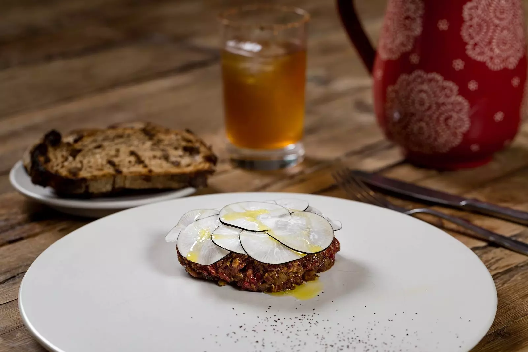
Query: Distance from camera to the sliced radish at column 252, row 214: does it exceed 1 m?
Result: nope
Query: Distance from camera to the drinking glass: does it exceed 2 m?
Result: nope
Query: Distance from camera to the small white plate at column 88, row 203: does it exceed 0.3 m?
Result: yep
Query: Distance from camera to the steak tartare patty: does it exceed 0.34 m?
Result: yep
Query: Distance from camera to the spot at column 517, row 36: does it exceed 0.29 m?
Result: yep
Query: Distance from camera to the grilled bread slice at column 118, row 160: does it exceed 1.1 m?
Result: nope
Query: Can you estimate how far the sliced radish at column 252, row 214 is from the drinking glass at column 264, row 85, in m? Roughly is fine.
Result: roughly 0.21 m
